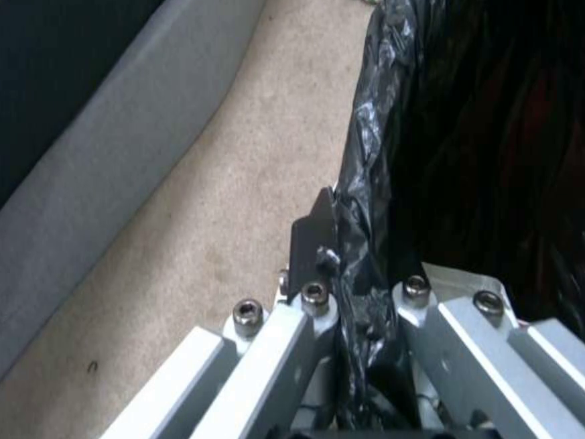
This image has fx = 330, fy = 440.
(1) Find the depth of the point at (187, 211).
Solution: 620 mm from the camera.
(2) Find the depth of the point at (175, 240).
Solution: The camera is 597 mm from the point at (175, 240).
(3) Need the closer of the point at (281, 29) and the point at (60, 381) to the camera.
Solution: The point at (60, 381), I think.
